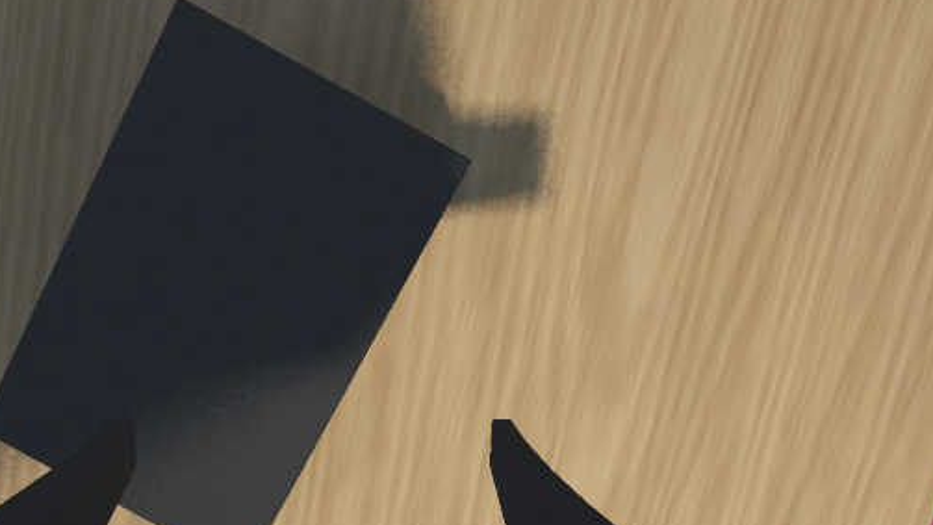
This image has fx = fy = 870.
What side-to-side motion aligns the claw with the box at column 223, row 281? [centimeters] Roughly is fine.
Laterally, the box at column 223, row 281 lies away from the gripper tips by 3 centimeters to the left.
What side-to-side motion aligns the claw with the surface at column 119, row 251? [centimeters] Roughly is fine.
Laterally, the surface at column 119, row 251 lies away from the gripper tips by 6 centimeters to the left.
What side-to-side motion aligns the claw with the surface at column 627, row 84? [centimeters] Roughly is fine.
Laterally, the surface at column 627, row 84 lies away from the gripper tips by 11 centimeters to the right.
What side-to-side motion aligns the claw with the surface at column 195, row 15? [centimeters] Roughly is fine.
Laterally, the surface at column 195, row 15 lies away from the gripper tips by 4 centimeters to the left.
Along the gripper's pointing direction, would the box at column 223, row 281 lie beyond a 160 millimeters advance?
No.
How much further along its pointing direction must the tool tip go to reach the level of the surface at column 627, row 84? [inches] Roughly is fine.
Depth-wise, along the approach, the surface at column 627, row 84 lies in front of the fingers by 8 inches.
